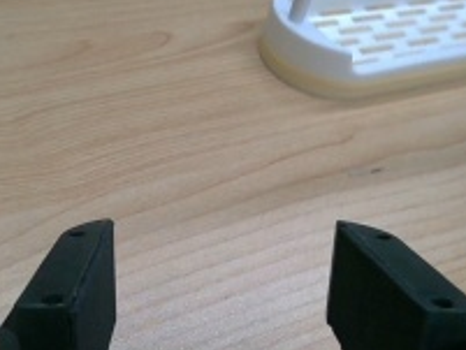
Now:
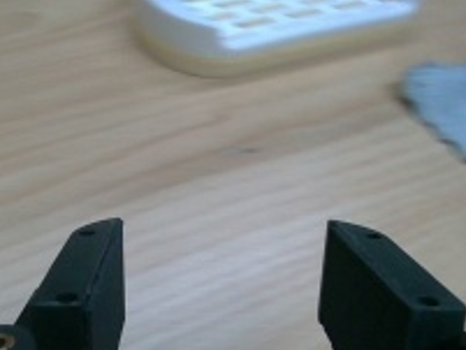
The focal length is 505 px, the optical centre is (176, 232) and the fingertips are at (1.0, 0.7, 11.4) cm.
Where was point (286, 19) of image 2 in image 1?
[406, 47]
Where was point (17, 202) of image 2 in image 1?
[168, 206]
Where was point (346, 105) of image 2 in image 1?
[464, 131]
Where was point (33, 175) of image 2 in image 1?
[181, 181]
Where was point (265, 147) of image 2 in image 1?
[390, 167]
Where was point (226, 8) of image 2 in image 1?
[350, 34]
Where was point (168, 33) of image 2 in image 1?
[298, 56]
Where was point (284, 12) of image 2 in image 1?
[404, 40]
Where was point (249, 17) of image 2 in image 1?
[371, 43]
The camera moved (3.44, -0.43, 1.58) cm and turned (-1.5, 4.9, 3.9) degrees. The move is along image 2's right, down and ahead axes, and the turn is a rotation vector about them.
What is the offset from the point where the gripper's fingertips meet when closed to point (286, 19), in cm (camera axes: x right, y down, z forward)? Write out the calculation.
Match in image 1: (406, 47)
Lens distortion: small
Without the rotation = (406, 47) rotated by (1.5, -4.9, -3.9) degrees = (345, 25)
Parallax in x = 345 - 286 = 59 px
Pixels from centre = 345 - 176 = 169 px
Depth = (focal length × move right - pixels from centre × move ahead) / parallax = (505 × 3.44 - 169 × 1.58) / 59 = (1737.2 - 267.02) / 59 = 1470.18 / 59 = 24.9 cm
Right of the camera = (x - centre x) × depth / focal length = (286 - 176) × 24.9 / 505 = 5.4 cm
Down from the camera = (y - centre y) × depth / focal length = (19 - 232) × 24.9 / 505 = -10.5 cm
From the fingertips = (right, down, depth) - fingertips = (5.4, -10.5, 24.9) - (1.0, 0.7, 11.4) = (4.4, -11.2, 13.5) cm
Would closing now pinch that exact spot? no
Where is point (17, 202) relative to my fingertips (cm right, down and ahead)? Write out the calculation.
Match in image 1: (168, 206)
Lens distortion: small
Without the rotation = (168, 206) rotated by (1.5, -4.9, -3.9) degrees = (122, 195)
Parallax in x = 122 - 17 = 105 px
Pixels from centre = 122 - 176 = -54 px
Depth = (focal length × move right - pixels from centre × move ahead) / parallax = (505 × 3.44 - (-54) × 1.58) / 105 = (1737.2 - (-85.32)) / 105 = 1822.52 / 105 = 17.4 cm
Right of the camera = (x - centre x) × depth / focal length = (17 - 176) × 17.4 / 505 = -5.5 cm
Down from the camera = (y - centre y) × depth / focal length = (202 - 232) × 17.4 / 505 = -1.0 cm
From the fingertips = (right, down, depth) - fingertips = (-5.5, -1.0, 17.4) - (1.0, 0.7, 11.4) = (-6.5, -1.7, 6.0) cm
Would closing now pinch that exact spot? no
